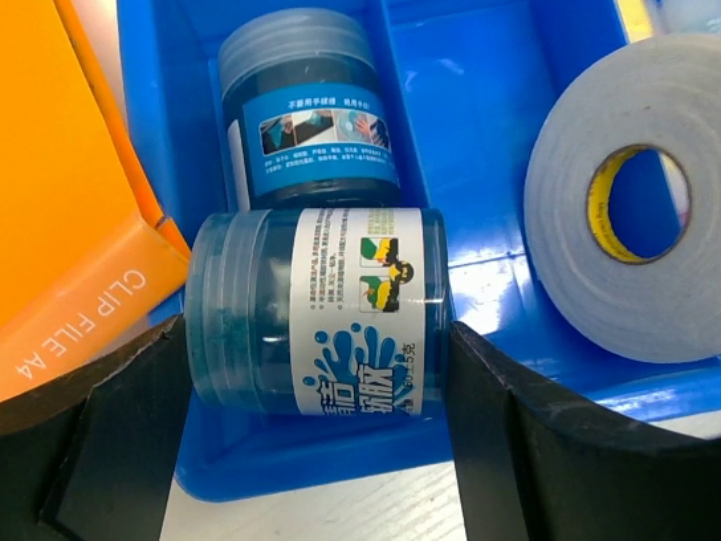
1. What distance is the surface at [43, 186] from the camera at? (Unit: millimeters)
Roughly 148 mm.
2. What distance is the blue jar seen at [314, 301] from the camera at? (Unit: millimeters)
Roughly 128 mm.
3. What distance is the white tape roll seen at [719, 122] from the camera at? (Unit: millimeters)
Roughly 157 mm.
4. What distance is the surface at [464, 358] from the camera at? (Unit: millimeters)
Roughly 120 mm.
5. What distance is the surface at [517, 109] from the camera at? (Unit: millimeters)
Roughly 246 mm.
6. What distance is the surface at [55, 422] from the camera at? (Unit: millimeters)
Roughly 74 mm.
